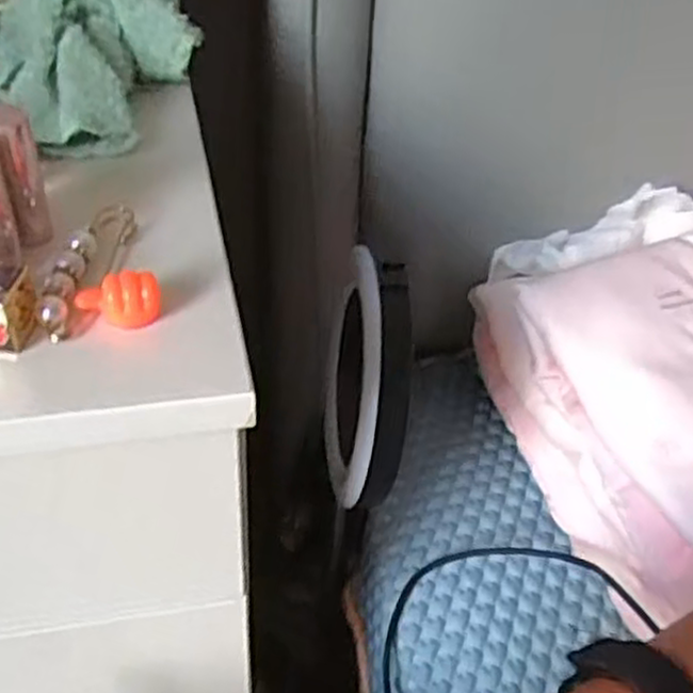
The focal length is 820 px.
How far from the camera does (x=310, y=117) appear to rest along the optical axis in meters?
0.579

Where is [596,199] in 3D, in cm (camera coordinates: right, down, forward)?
(20.7, -12.0, 70.2)

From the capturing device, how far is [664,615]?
1.665ft

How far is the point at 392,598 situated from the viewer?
1.934 feet

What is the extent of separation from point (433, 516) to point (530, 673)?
13.4 centimetres

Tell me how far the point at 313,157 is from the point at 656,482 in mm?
322

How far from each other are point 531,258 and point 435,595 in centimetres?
25.7

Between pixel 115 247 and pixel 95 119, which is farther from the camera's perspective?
pixel 95 119

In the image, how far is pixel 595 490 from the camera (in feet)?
1.812

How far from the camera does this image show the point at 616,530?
1.785 ft

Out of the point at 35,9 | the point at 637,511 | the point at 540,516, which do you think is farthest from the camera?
the point at 540,516

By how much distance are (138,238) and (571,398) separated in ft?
1.068

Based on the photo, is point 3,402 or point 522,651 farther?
point 522,651

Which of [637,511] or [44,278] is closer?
[44,278]

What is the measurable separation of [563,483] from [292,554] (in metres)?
0.290

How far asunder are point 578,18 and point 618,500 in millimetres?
300

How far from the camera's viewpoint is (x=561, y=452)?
0.579 meters

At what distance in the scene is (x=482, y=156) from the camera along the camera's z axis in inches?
24.48

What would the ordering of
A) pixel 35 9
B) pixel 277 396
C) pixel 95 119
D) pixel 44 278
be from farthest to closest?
pixel 277 396
pixel 35 9
pixel 95 119
pixel 44 278

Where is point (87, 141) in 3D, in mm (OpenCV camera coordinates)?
(-117, -91, 374)

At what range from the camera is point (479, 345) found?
65.7 cm

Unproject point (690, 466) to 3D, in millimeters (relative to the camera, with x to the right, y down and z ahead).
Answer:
(203, 72, 488)

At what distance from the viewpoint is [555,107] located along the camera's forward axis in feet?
1.975
